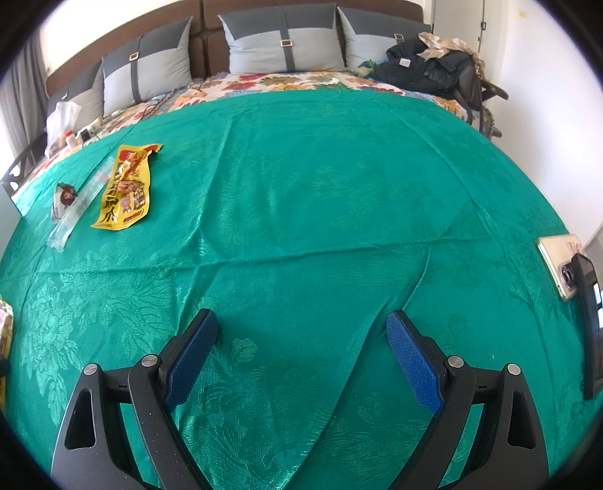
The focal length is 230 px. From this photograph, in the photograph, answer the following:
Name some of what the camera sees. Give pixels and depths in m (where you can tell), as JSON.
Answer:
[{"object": "phone-like slab", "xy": [558, 264]}, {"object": "yellow packet", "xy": [126, 192], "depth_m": 0.178}, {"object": "clear packet", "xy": [81, 204]}]

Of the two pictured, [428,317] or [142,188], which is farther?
[142,188]

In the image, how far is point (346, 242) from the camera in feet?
0.48

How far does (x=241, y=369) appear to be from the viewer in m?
0.10

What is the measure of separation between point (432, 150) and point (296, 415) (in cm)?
29.3

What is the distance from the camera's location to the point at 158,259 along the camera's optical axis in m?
0.14

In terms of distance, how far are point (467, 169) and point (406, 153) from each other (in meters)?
0.08

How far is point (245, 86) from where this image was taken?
689 millimetres

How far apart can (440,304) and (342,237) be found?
77mm

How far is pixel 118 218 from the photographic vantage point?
0.17m

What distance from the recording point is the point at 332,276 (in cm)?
13.3

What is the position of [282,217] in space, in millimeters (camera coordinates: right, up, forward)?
(-11, 23, 162)

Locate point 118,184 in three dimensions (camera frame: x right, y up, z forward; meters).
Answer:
(-0.193, 0.070, 0.187)

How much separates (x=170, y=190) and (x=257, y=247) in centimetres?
11.6

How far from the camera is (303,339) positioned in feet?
0.36

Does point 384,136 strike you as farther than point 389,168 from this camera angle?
Yes

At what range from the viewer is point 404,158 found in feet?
0.70

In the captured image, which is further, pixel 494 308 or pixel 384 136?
pixel 384 136
